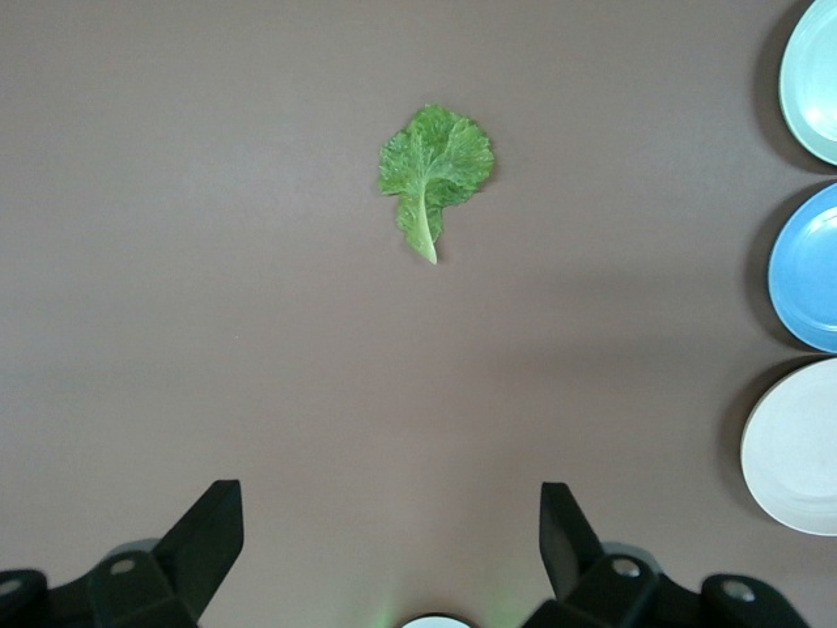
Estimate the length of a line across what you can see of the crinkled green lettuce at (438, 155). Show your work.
Real size ≈ 13.8 cm
Edges: (397, 224), (462, 117)
Apparent size = √((462 − 397)² + (224 − 117)²) = 125 px
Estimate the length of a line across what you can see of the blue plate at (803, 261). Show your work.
Real size ≈ 15.2 cm
Edges: (802, 206), (802, 340)
Apparent size = 340 − 206 = 134 px
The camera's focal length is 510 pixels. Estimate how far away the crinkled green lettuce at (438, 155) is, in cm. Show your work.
Distance from the camera = focal length × real size / apparent size = 510 × 13.8 / 125 = 56.3 cm
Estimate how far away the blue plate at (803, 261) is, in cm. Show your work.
Distance from the camera = focal length × real size / apparent size = 510 × 15.2 / 134 = 57.9 cm
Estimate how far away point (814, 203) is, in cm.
54.6
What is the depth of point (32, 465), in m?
0.69
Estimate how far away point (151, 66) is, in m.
0.58
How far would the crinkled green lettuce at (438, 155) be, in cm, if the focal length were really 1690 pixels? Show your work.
Distance from the camera = focal length × real size / apparent size = 1690 × 13.8 / 125 = 186.6 cm
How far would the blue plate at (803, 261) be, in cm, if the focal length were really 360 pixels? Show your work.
Distance from the camera = focal length × real size / apparent size = 360 × 15.2 / 134 = 40.8 cm
